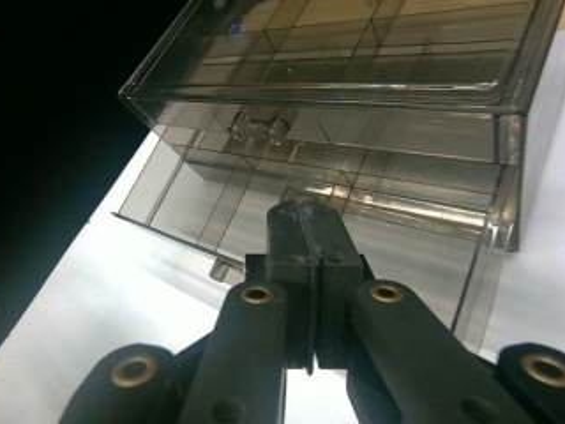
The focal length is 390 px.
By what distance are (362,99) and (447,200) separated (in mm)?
104

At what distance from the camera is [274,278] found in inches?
3.14

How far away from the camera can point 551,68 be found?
139 millimetres

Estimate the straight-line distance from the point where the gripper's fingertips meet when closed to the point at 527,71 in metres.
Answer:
0.089

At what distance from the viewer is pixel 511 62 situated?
0.126 meters

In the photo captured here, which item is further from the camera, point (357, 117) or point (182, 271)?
point (182, 271)

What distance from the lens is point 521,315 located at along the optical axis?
7.11 inches

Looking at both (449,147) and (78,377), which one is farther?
(78,377)

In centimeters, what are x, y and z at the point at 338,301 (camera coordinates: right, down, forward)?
(1.1, 1.8, 7.9)

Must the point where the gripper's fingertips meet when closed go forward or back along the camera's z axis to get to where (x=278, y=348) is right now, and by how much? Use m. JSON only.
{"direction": "back", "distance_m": 0.053}

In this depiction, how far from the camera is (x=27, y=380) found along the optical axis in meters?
0.304

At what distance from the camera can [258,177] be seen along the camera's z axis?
296 millimetres

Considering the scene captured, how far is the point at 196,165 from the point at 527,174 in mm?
225

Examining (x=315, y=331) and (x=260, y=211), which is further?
(x=260, y=211)

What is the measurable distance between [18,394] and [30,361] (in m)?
0.026

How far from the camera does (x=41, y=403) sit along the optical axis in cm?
28.5

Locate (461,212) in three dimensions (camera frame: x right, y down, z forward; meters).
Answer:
(0.099, 0.001, 0.216)

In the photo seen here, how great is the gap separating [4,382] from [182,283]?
0.622 ft

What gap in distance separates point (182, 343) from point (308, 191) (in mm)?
135

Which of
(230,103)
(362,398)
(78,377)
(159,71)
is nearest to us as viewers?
(362,398)

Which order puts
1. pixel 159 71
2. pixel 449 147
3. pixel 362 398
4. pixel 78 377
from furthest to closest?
pixel 78 377
pixel 159 71
pixel 449 147
pixel 362 398

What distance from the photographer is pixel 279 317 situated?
0.068 m

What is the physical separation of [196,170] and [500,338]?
23.3 cm

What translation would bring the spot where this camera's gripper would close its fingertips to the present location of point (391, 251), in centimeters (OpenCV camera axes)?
(5.8, 1.6, 11.1)

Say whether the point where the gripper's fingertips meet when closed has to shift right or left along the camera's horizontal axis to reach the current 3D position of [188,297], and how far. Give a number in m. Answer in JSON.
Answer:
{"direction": "left", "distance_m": 0.072}

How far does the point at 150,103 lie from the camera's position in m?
0.240

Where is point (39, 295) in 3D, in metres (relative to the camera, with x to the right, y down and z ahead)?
(-0.232, 0.080, 0.355)
